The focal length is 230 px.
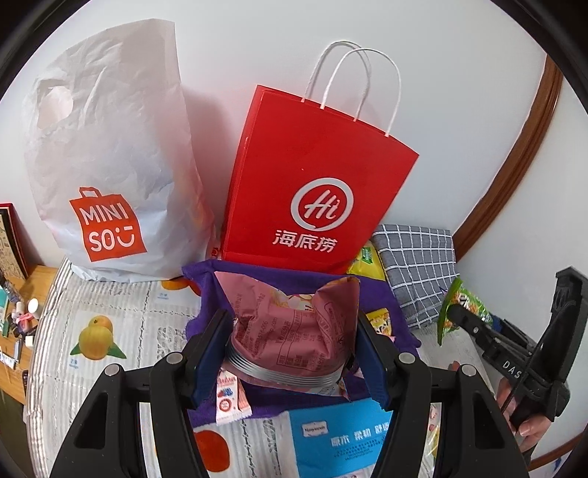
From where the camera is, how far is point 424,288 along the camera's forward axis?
443mm

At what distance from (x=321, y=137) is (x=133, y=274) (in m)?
0.300

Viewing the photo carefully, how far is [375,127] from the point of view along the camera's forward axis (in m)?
0.334

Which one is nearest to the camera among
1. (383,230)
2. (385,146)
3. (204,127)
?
(385,146)

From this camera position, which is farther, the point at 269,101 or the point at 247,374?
the point at 269,101

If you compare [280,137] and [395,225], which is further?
[395,225]

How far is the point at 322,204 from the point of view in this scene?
0.287 m

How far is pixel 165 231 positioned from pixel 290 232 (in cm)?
16.3

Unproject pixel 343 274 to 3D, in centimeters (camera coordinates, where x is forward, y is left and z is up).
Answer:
(40.5, -9.1, -6.4)

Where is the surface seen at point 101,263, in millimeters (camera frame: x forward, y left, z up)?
(209, 241, -26)

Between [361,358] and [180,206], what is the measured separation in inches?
8.86

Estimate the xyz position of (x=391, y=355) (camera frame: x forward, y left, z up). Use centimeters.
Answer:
(7.0, -3.6, -4.2)

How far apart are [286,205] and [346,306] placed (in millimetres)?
201

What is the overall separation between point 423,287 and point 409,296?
8.4 cm

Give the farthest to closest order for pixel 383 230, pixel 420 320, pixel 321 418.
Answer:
1. pixel 383 230
2. pixel 420 320
3. pixel 321 418

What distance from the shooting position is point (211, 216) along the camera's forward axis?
32.4 cm

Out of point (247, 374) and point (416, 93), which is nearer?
point (247, 374)

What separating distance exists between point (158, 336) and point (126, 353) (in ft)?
0.166

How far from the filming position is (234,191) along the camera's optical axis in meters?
0.256

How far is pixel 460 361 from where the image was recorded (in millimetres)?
353

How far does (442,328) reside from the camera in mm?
180

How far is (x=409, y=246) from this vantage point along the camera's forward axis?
472 mm

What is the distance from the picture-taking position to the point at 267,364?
0.084 m
